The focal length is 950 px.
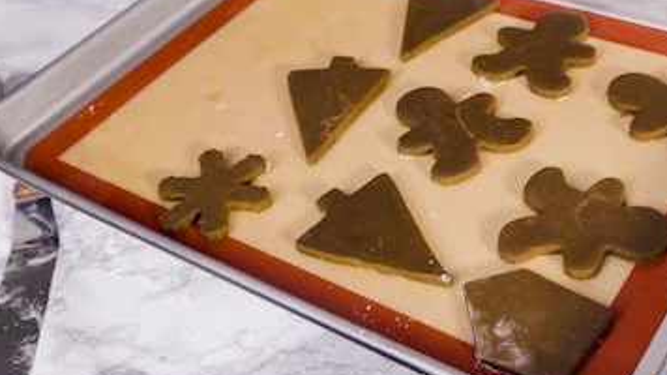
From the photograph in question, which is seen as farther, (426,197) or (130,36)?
(130,36)

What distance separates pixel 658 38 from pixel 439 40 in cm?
20

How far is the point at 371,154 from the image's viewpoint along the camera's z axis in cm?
77

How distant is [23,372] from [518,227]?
0.47m

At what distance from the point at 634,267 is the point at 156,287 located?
484 millimetres

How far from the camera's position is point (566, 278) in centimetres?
65

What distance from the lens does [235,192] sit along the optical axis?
2.41ft

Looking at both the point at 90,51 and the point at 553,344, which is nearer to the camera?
the point at 553,344

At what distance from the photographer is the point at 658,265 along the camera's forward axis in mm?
636

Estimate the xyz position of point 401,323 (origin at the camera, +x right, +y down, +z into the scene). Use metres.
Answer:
(0.05, 0.09, 0.64)

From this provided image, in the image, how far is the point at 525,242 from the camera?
26.1 inches

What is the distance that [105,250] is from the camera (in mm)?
980

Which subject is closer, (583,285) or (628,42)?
(583,285)

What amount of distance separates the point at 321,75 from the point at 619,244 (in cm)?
31

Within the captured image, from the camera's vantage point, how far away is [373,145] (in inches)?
30.8

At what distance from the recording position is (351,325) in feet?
1.96

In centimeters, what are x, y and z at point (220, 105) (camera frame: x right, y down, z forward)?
(-10, -7, 84)

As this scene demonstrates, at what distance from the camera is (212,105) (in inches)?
33.0

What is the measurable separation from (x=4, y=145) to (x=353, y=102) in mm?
288

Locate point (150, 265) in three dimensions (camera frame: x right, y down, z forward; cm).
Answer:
(-18, 8, 96)

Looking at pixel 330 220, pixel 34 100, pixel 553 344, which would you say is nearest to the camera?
pixel 553 344

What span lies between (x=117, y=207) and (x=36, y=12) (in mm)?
664

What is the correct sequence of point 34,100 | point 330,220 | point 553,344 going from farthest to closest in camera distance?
point 34,100
point 330,220
point 553,344
